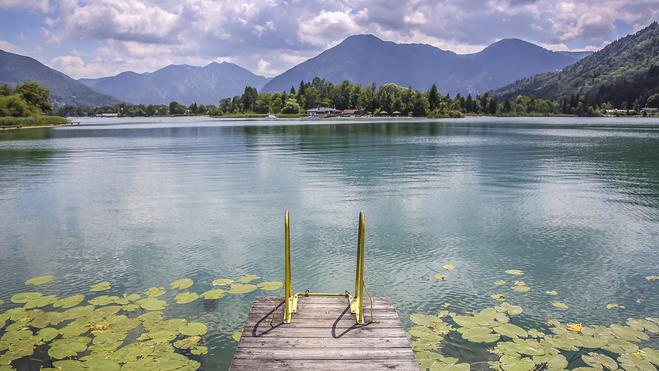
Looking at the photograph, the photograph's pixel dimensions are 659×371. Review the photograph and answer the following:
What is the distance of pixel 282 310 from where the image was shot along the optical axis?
5793 mm

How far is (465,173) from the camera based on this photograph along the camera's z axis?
24.5 meters

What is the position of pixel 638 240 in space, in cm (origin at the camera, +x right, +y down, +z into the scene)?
(960, 170, 1151)

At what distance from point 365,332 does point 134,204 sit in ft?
48.0

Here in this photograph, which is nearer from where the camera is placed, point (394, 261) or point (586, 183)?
point (394, 261)

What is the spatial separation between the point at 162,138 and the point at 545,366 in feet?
202

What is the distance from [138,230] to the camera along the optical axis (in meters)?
12.8

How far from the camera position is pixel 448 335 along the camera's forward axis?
6457 mm

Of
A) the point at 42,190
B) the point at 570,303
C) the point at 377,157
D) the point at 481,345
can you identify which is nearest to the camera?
the point at 481,345

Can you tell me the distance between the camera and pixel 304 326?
17.3 feet

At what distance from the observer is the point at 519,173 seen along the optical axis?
24250 millimetres

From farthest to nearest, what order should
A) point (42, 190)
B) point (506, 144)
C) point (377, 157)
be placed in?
point (506, 144) > point (377, 157) > point (42, 190)

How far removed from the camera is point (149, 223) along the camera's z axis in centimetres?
1363

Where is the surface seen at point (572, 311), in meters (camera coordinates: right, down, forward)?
(4.79, 2.48, 7.29)

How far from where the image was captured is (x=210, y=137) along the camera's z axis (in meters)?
59.5

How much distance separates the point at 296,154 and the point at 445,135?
34.9 metres

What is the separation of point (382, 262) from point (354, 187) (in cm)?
1008

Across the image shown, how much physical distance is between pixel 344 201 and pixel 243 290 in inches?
349

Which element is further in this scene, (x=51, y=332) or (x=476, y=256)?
(x=476, y=256)

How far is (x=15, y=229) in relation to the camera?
1289 cm

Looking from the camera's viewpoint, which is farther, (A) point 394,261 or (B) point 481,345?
(A) point 394,261

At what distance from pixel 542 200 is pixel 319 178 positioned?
38.7 ft

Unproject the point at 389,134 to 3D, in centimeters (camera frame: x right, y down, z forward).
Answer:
(1045, -890, 6419)
